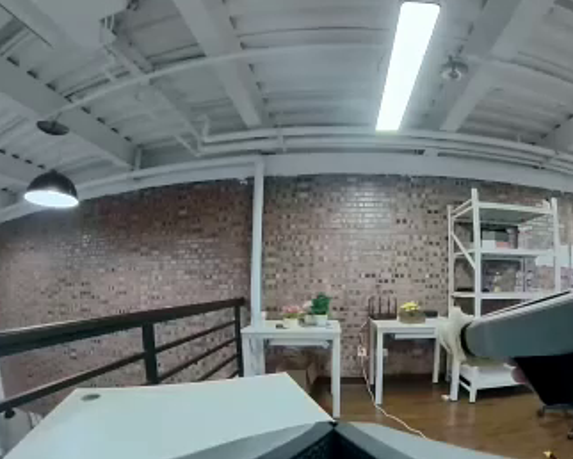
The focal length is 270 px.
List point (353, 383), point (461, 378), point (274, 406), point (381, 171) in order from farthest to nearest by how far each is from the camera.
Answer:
point (381, 171) > point (353, 383) > point (461, 378) > point (274, 406)

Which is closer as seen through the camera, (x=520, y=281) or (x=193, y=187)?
(x=520, y=281)

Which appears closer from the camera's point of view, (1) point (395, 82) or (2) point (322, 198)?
(1) point (395, 82)

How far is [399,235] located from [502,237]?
1.064 metres

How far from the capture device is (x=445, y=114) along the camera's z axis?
2.317 m

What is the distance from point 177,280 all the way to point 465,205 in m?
3.301

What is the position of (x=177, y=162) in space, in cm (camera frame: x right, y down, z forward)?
(-138.6, -87.1, 346.3)

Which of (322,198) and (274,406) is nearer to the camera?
(274,406)

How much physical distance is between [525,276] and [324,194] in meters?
2.391

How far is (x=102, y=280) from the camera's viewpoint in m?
3.314

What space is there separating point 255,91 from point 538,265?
3.606 metres

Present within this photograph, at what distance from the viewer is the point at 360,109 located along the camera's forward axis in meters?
2.796

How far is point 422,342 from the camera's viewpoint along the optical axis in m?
2.490

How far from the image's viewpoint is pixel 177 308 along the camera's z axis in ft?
5.455

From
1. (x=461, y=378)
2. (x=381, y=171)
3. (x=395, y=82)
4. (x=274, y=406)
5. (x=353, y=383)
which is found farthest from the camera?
(x=381, y=171)

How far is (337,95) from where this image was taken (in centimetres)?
262.6

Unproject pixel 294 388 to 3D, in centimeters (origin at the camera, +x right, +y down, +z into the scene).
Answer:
(1.2, 52.3, 78.9)

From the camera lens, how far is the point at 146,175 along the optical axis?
329.6 cm

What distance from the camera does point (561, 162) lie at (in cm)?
229.4

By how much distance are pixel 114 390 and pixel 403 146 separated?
3057mm

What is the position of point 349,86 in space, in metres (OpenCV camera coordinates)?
(0.553, -1.391, 2.487)

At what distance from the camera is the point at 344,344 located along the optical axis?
102.90 inches

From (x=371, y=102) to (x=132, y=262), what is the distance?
3.304 meters
